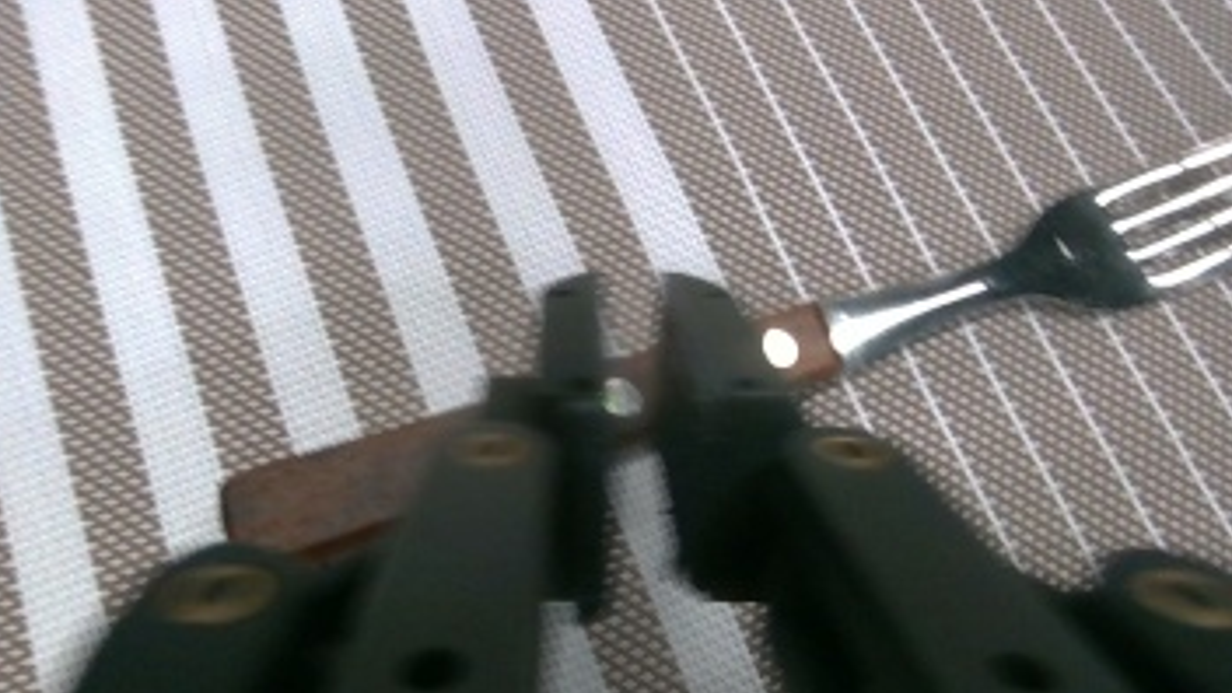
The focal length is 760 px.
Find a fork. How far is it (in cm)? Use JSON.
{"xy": [1153, 236], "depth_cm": 14.0}
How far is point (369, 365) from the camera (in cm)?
12.2
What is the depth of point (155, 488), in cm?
11.4
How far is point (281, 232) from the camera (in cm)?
12.7
